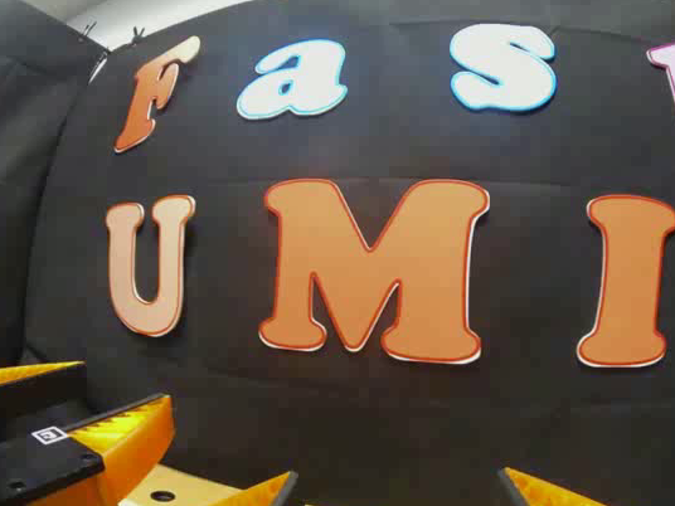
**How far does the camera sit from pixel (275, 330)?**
67.3 centimeters

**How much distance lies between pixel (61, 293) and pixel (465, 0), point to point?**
121.5 centimeters

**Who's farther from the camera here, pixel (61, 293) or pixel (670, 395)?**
Pixel (61, 293)

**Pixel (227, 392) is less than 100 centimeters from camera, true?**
Yep

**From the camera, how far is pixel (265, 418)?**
67.9 centimeters

